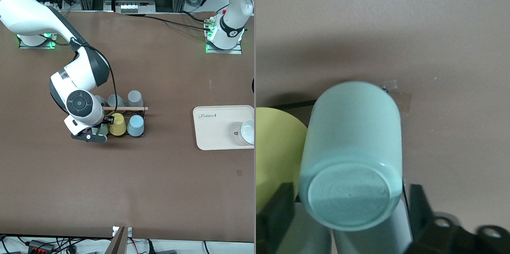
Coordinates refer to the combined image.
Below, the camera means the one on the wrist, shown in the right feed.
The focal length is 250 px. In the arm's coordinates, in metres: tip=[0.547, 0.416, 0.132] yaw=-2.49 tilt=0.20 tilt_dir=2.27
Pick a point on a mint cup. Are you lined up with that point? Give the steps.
Mint cup: pixel (353, 146)
Spot straight below the gripper: (353, 194)
Error right in the picture ≈ 0.002 m
Error up in the picture ≈ 0.042 m
Picture right, in the arm's axes = (cos(yaw), sin(yaw)) = (cos(-2.49), sin(-2.49)) = (-0.795, -0.606)
Picture up, in the arm's axes = (-sin(yaw), cos(yaw)) = (0.606, -0.795)
Move = error right × picture right + error up × picture up = 0.002 × (-0.795, -0.606) + 0.042 × (0.606, -0.795) = (0.024, -0.035) m
Goal = tip + move = (0.547, 0.416) + (0.024, -0.035) = (0.571, 0.381) m
Length of the move = √(0.024² + (-0.035)²) = 0.042 m
Lined up (within 0.02 m)? 0.042 ≥ 0.02, so no
